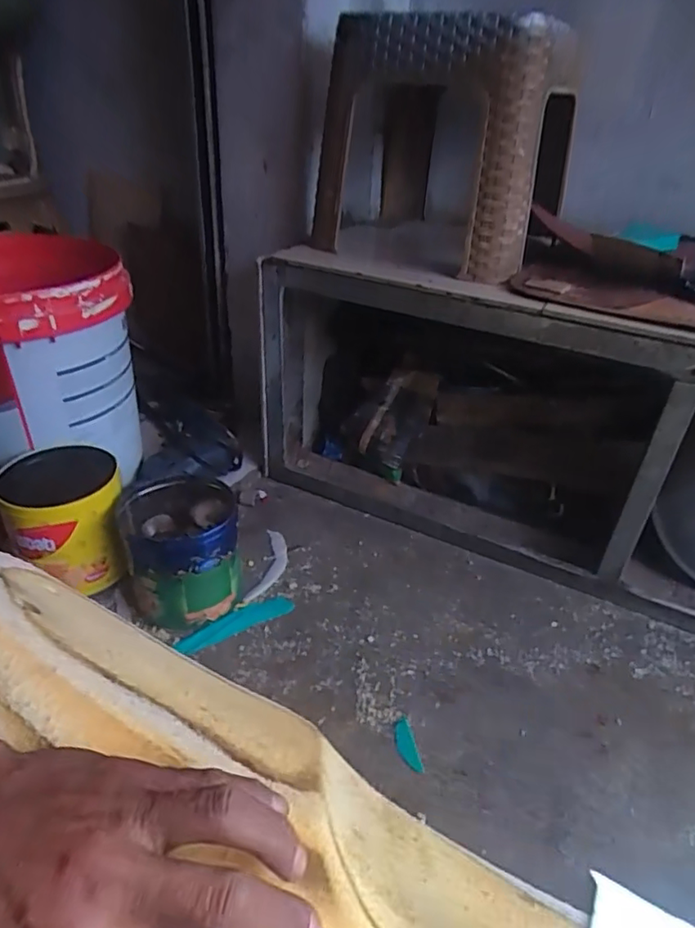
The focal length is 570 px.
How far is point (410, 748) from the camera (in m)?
0.65
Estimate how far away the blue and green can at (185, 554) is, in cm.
78.1
